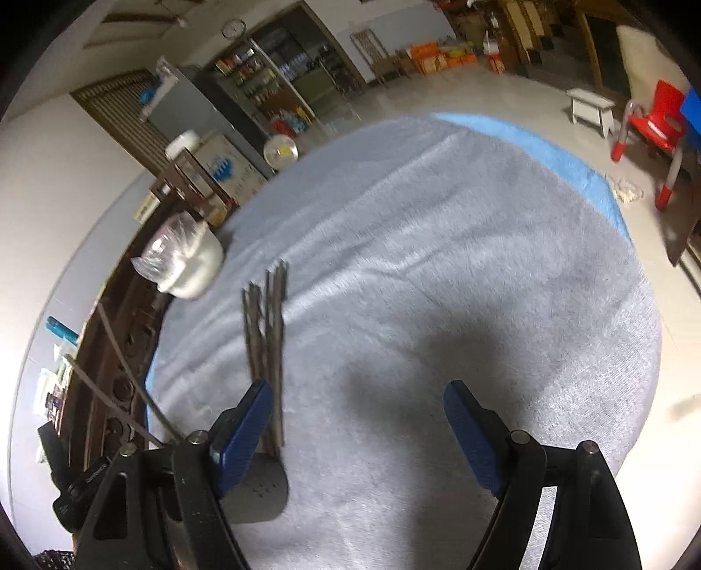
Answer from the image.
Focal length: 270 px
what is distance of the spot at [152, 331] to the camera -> The spot at [152, 331] sits about 56.7 cm away.
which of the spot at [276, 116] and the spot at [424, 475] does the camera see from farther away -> Looks like the spot at [276, 116].
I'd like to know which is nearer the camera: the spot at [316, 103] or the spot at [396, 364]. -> It looks like the spot at [396, 364] is nearer.
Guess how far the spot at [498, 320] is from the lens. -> Around 18.8 cm.
